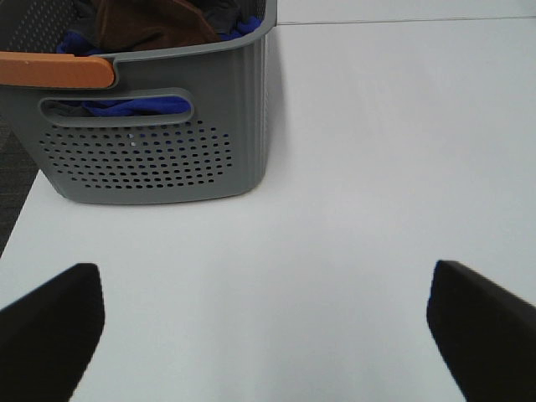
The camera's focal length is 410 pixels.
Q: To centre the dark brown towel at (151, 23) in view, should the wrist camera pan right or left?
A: left
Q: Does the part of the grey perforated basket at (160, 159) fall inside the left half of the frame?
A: yes
